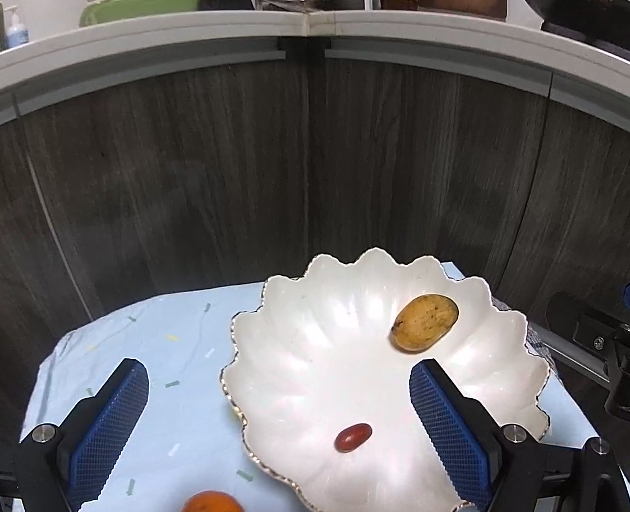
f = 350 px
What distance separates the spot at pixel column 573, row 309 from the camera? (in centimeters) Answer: 11.6
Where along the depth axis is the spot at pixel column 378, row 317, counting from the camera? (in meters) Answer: 0.370
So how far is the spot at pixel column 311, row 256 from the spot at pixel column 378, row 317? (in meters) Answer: 0.381
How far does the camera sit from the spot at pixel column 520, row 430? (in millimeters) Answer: 69
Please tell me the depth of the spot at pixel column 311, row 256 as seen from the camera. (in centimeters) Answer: 73.7
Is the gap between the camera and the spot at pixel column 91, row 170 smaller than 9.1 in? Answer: no
